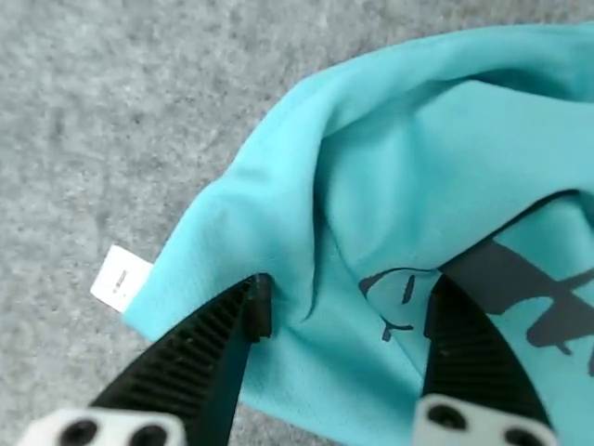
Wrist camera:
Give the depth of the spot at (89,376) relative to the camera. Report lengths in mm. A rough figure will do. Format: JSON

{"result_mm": 137}

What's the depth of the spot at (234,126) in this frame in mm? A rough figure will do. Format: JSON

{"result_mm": 120}

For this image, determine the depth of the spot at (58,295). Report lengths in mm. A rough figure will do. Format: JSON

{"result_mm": 131}

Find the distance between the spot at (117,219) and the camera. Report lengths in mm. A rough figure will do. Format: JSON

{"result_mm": 126}

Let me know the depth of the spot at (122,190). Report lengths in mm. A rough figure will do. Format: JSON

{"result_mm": 124}

